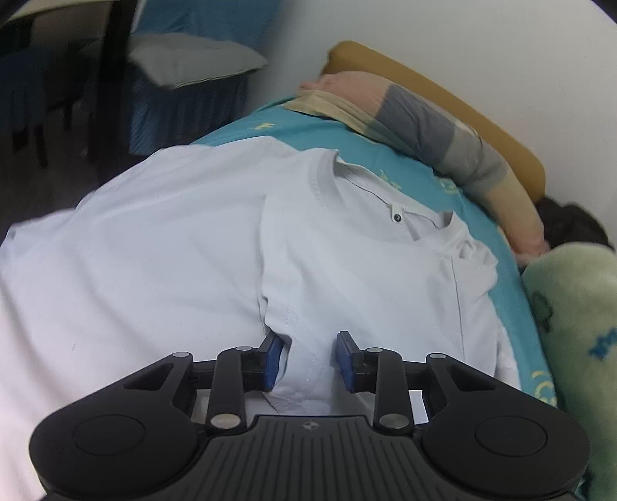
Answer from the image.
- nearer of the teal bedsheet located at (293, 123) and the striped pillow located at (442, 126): The teal bedsheet
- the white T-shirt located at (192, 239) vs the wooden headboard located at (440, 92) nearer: The white T-shirt
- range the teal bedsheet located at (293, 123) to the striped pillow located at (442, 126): 31.1 cm
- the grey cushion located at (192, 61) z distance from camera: 50.8 cm
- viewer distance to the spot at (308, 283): 17.3 cm
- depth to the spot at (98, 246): 15.0 cm
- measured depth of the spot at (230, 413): 6.3 cm
